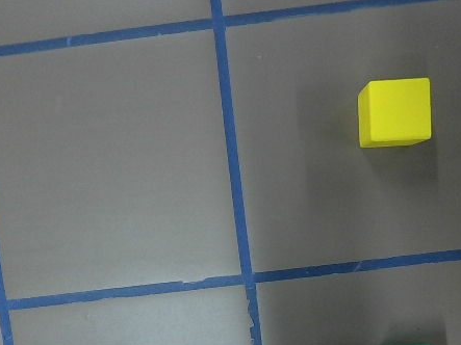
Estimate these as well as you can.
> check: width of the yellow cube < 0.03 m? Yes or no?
no
